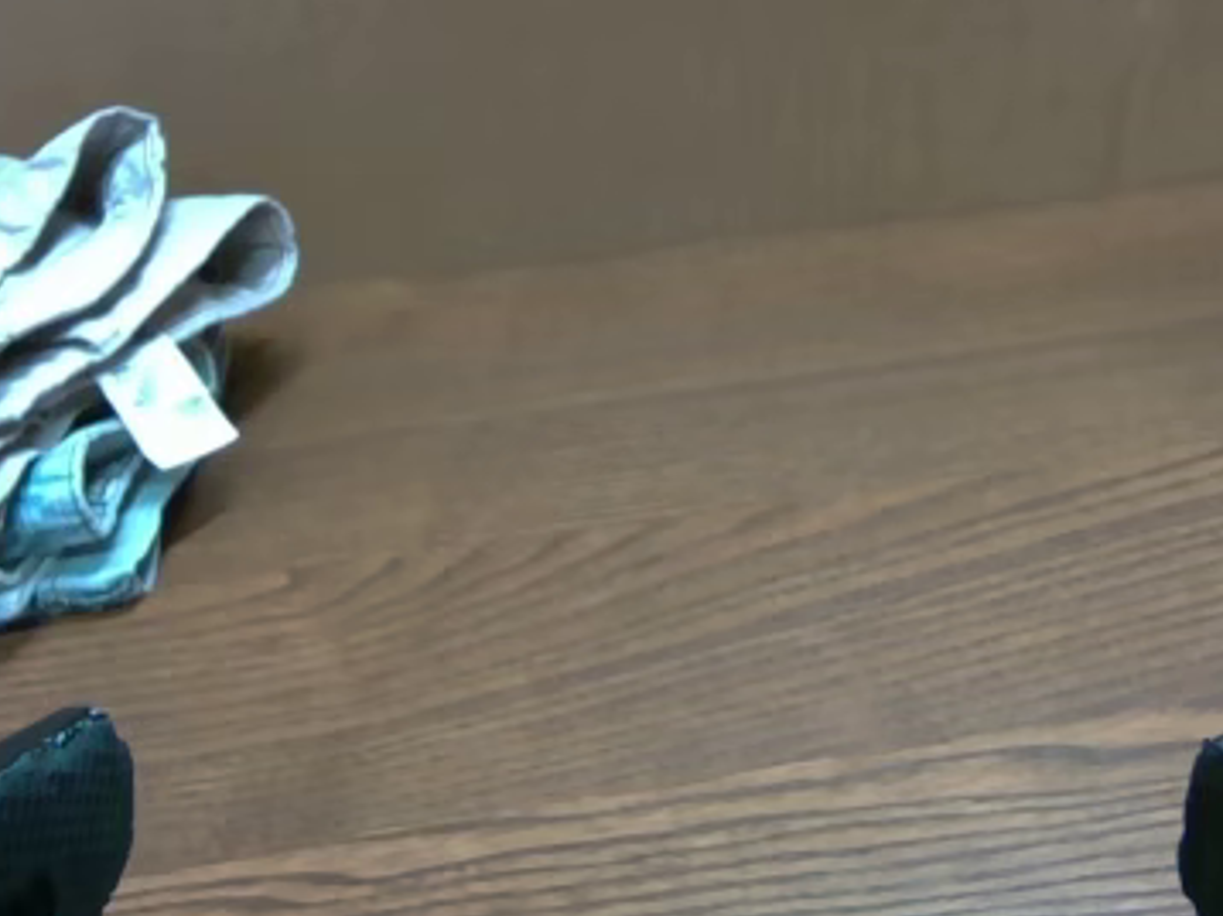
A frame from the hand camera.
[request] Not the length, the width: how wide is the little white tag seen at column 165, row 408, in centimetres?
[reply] 3.2
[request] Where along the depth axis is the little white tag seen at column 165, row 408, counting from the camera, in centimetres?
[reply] 40.4
